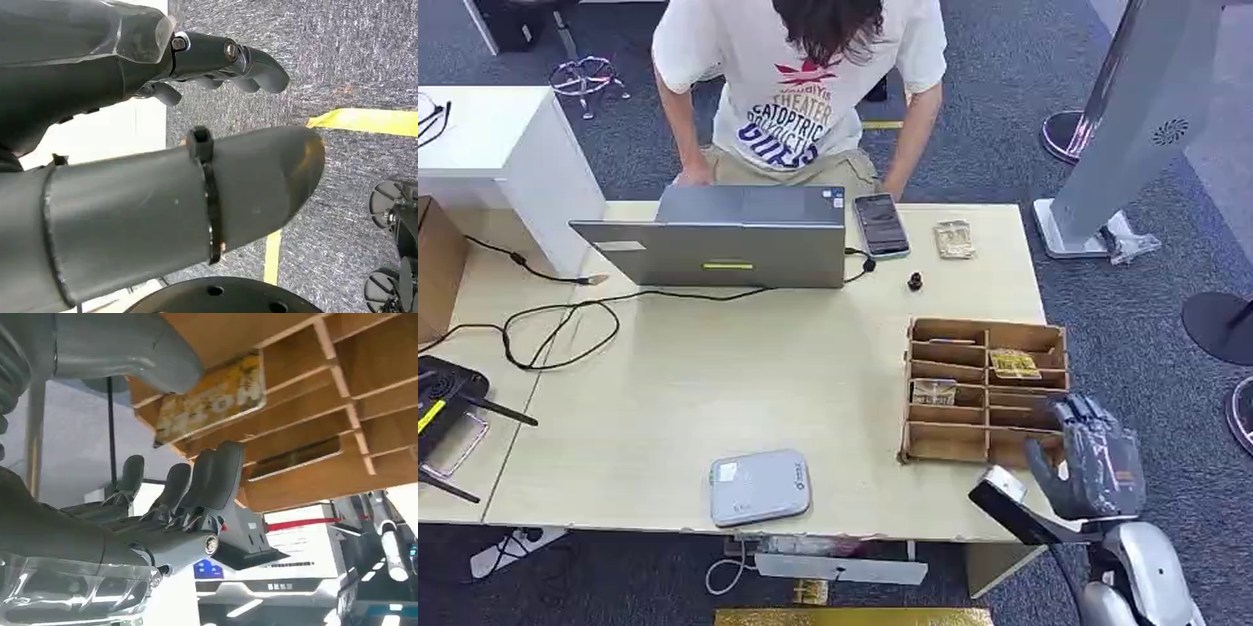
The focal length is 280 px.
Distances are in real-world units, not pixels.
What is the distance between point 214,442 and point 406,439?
0.115 m

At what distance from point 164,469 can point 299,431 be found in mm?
3021

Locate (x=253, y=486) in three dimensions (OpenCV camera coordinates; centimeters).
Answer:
(3.8, 1.5, 24.8)

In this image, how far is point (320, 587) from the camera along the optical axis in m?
6.637

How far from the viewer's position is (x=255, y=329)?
0.126 m

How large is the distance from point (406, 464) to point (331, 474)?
0.154ft

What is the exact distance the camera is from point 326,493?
8.57 inches

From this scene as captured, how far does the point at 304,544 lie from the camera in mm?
6989

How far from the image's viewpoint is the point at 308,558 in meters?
6.896

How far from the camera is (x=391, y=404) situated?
0.158m

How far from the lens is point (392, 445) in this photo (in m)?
0.176

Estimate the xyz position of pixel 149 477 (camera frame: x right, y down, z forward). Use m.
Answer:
(-0.711, 0.089, 3.324)

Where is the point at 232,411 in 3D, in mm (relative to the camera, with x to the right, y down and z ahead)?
(9, -23, 111)

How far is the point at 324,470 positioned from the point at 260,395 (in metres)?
0.136

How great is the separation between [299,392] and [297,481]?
0.092 metres

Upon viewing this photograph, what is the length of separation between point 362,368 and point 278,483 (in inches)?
4.45

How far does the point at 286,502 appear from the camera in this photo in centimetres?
23.1

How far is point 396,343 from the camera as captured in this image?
142mm
